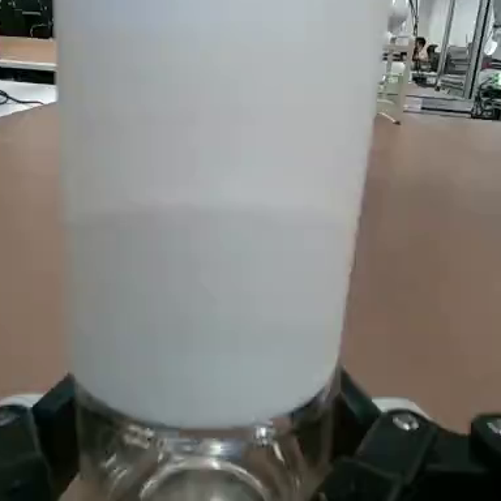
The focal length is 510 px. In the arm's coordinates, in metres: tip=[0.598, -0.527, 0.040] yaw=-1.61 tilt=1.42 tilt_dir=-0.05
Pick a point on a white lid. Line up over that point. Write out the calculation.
White lid: at (217, 136)
Going straight down, the gripper lands at: (210, 468)
Gap right in the image ≈ 0.000 m
Gap up in the image ≈ -0.055 m, ignoring height (the point only appears above the landing spot because of the viewpoint)
Image right, in the arm's axes = (cos(yaw), sin(yaw)) = (cos(-1.61), sin(-1.61)) = (-0.039, -0.999)
Image up, in the arm's axes = (-sin(yaw), cos(yaw)) = (0.999, -0.039)
Move = gap right × image right + gap up × image up = 0.000 × (-0.039, -0.999) + (-0.055) × (0.999, -0.039) = (-0.055, 0.002) m
Goal = tip + move = (0.598, -0.527) + (-0.055, 0.002) = (0.543, -0.525) m
Length of the move = √((-0.055)² + 0.002²) = 0.055 m
Lined up before the move (within 0.02 m)? 0.055 ≥ 0.02, so no
